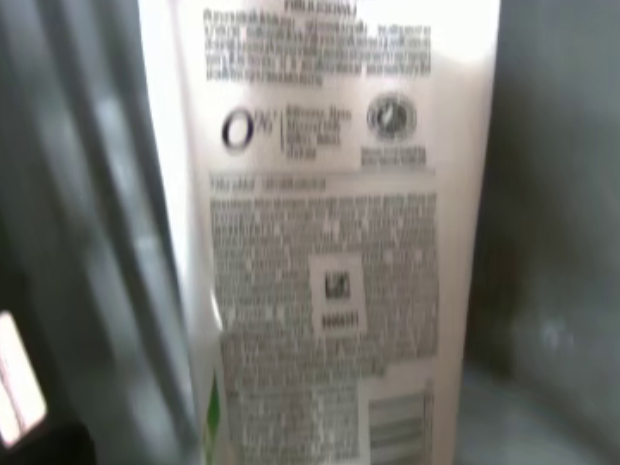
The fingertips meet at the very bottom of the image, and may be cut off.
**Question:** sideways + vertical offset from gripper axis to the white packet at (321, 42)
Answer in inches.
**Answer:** About 0.2 in to the left and 2.5 in up.

